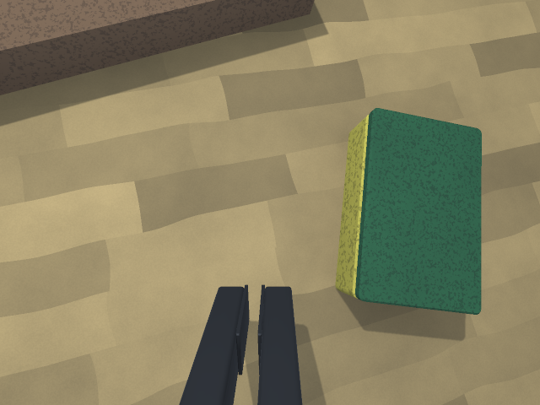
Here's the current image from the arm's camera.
Q: I need to know if the sponge seen at column 412, row 213 is closer than 7.2 inches to the camera.
A: Yes.
Q: Estimate the true distance between the sponge seen at column 412, row 213 and the spot at pixel column 254, row 70. I need it in inches.
A: 5 inches.
Q: Can you estimate how far the spot at pixel column 366, row 233 is from the spot at pixel column 18, row 125 in inches?
A: 8 inches.
Q: Estimate the distance between the camera and the spot at pixel column 364, row 224. I need it in inches.
A: 5 inches.
Q: How long would a straight line from the spot at pixel column 404, row 163 to the spot at pixel column 67, row 95 be in inches?
A: 8 inches.
Q: How much depth separates the spot at pixel column 52, row 392 from the spot at pixel column 67, row 95 in inches?
A: 1 inch.
Q: Need the farther of the spot at pixel column 366, row 233 and the spot at pixel column 254, row 70 from the camera.
A: The spot at pixel column 254, row 70.
Q: does the camera sit more than 2.8 inches from the spot at pixel column 404, row 163
A: Yes.
